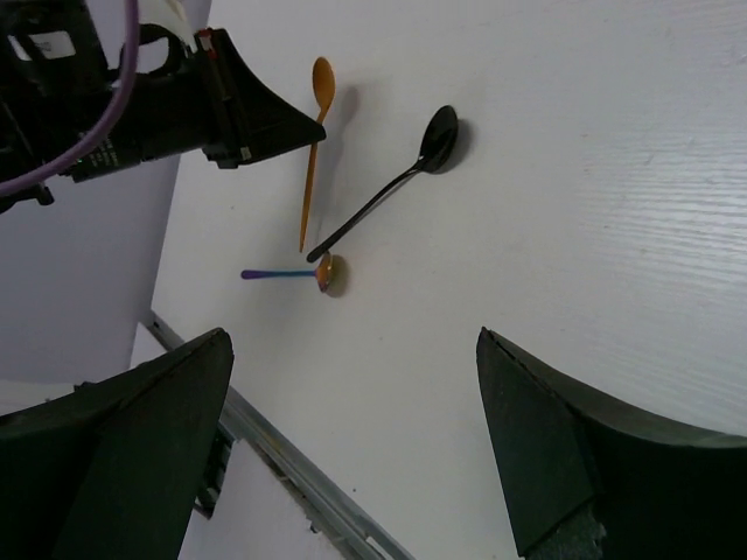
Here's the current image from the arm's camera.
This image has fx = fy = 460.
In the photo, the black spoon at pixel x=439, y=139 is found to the right of the gripper.
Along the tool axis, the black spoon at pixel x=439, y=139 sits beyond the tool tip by two hundred seven millimetres.
